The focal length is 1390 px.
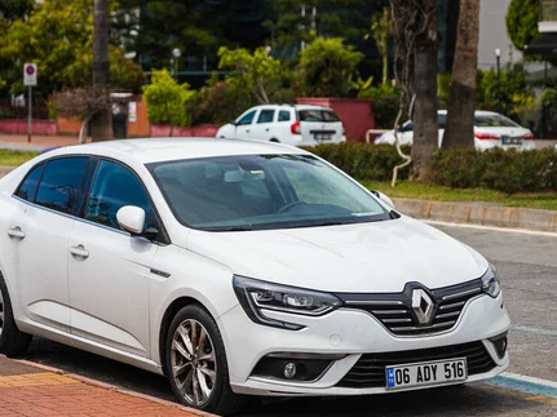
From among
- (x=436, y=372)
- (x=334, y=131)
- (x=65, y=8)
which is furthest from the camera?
(x=65, y=8)

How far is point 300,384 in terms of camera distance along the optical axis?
730 cm

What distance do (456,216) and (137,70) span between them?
43.2m

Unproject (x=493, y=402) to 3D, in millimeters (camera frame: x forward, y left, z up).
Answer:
(8051, -1234, -1115)

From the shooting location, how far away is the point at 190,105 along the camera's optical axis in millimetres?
52625

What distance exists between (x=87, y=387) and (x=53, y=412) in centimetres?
74

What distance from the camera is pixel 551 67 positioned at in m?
57.9

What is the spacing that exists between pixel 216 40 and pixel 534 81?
17964mm

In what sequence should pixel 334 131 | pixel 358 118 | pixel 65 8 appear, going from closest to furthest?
pixel 334 131 < pixel 358 118 < pixel 65 8

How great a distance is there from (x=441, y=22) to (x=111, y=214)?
60014 millimetres

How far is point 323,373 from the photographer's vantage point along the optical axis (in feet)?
23.9

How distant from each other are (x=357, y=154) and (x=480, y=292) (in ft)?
58.6

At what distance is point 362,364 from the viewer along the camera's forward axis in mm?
7316

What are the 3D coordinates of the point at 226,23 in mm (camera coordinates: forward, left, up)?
(74438, 2761, 9870)

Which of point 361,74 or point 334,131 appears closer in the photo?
point 334,131

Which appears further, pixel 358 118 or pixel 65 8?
pixel 65 8

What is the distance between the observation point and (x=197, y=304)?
302 inches

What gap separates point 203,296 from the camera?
24.7 ft

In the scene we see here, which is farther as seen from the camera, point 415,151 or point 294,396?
point 415,151

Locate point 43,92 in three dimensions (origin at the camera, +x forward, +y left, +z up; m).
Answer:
(64.11, 10.84, 5.36)

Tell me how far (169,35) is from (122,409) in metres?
62.8

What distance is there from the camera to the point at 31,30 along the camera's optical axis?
6206cm

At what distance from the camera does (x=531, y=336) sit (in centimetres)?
1038
